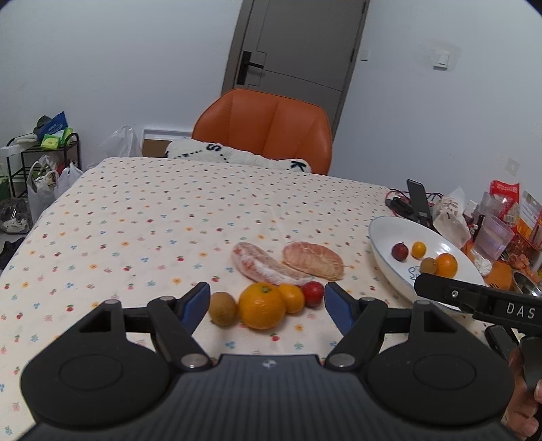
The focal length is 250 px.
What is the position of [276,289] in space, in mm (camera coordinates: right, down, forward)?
(6, 50, 197)

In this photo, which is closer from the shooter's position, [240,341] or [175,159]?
[240,341]

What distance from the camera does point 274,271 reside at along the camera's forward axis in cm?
23.1

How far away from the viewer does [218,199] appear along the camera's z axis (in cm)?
37.1

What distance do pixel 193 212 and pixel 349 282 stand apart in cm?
21.6

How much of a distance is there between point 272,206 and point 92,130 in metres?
1.681

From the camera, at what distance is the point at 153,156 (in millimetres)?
1480

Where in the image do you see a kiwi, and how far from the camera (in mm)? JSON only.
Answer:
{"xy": [222, 308], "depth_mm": 183}

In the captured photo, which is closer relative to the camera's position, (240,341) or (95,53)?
(240,341)

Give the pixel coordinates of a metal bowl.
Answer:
(526, 286)

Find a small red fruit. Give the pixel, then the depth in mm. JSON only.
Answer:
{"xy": [313, 293], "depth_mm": 217}

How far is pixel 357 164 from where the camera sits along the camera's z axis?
5.013 feet

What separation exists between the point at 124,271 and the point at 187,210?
0.454 feet

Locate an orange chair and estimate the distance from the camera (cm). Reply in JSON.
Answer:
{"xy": [267, 129], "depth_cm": 83.6}

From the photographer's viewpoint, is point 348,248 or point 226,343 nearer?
point 226,343

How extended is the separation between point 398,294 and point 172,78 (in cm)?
167.3

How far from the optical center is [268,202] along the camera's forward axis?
15.57 inches

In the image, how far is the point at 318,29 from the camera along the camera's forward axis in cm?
131.5

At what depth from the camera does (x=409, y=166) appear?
1102 mm

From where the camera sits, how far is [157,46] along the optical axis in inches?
46.18

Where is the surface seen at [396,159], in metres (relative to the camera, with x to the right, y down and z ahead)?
(0.680, -0.356, 1.189)
